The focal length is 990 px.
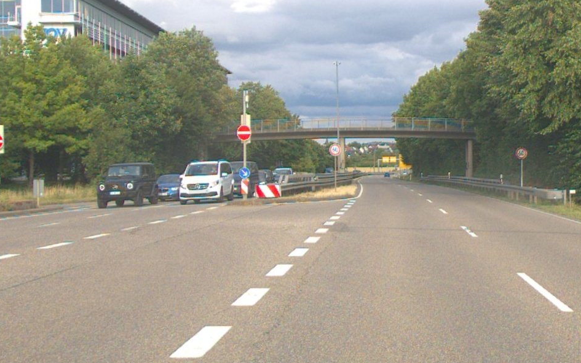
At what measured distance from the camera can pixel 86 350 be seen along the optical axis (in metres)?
8.73

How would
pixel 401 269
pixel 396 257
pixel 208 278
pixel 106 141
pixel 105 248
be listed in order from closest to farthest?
pixel 208 278 → pixel 401 269 → pixel 396 257 → pixel 105 248 → pixel 106 141

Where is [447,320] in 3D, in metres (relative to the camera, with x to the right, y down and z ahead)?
(1.59, 1.34, 9.99)

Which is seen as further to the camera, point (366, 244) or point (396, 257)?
point (366, 244)

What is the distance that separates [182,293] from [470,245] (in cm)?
861

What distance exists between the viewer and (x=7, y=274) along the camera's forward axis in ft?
50.1

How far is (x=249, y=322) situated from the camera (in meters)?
10.2

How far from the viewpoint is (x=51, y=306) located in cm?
1145

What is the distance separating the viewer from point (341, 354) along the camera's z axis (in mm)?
8312

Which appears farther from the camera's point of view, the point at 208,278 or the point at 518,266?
the point at 518,266

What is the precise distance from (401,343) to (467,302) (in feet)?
9.15

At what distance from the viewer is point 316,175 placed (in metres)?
65.1

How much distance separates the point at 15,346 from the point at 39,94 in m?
71.1

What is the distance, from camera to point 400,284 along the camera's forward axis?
13.2 meters

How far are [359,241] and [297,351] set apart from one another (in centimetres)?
1247

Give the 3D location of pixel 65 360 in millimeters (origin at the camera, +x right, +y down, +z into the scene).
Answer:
(-1814, 1383, 8416)

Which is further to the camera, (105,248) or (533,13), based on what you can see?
(533,13)

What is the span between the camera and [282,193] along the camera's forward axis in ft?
147

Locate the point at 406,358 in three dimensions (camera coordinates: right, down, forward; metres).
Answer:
(0.94, 1.38, 8.08)

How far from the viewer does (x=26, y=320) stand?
10.5 m

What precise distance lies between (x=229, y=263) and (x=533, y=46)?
3188 cm

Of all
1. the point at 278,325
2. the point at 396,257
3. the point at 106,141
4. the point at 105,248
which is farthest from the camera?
the point at 106,141

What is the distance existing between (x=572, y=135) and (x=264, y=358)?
129 feet
